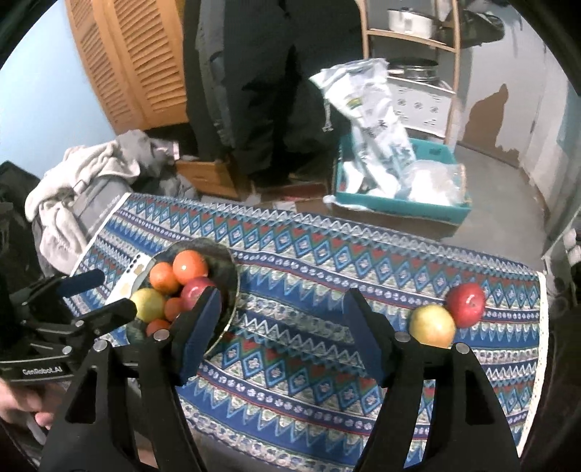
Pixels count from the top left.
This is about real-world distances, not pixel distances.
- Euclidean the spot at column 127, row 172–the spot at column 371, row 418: 89.2 cm
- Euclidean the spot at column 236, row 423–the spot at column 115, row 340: 28.7 cm
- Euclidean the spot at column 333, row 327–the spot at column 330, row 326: 0.5 cm
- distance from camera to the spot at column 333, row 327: 30.2 cm
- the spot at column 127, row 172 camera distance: 61.4 cm
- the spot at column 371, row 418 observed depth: 20.7 cm
